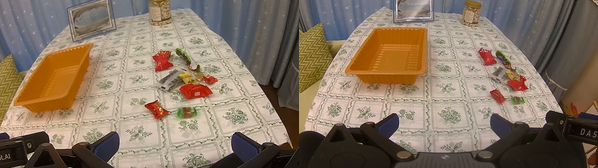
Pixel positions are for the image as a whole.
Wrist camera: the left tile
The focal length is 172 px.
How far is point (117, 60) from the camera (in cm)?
54.4
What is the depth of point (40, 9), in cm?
75.4
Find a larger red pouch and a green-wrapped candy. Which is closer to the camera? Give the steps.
Larger red pouch: at (195, 90), depth ≈ 38.6 cm
Green-wrapped candy: at (187, 112), depth ≈ 35.1 cm
Comparison: 35.1 < 38.6
Closer: green-wrapped candy
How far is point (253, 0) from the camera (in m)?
1.01
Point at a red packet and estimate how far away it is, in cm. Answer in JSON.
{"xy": [156, 109], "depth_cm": 35.7}
